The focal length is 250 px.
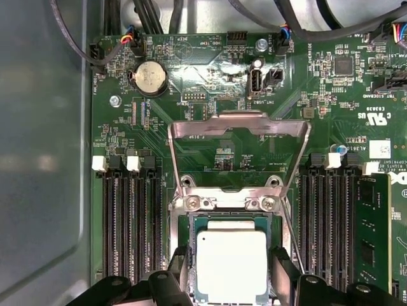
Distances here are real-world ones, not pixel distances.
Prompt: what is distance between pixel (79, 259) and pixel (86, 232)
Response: 1.6 cm

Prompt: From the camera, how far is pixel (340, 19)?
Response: 17.2 cm

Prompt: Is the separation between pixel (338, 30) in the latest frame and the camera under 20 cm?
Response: yep

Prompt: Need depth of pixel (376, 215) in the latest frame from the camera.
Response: 13.3 cm

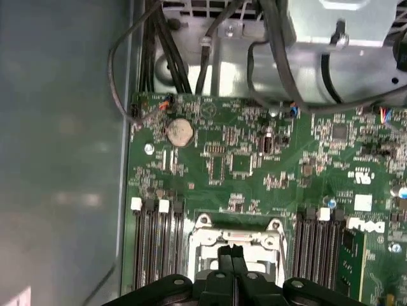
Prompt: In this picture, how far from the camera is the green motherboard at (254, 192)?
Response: 19.5 cm

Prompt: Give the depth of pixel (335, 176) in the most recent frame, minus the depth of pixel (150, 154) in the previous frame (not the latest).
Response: 3.2 cm

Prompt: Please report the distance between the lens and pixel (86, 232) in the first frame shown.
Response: 15.9 cm

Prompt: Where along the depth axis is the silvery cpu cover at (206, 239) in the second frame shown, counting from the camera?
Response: 19.2 cm

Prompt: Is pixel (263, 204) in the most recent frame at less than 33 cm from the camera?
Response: yep

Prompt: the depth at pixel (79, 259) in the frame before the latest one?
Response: 15.3 cm

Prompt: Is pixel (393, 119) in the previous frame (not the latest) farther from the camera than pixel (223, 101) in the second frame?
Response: nope

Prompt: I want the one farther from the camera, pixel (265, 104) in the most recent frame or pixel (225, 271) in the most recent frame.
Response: pixel (265, 104) in the most recent frame

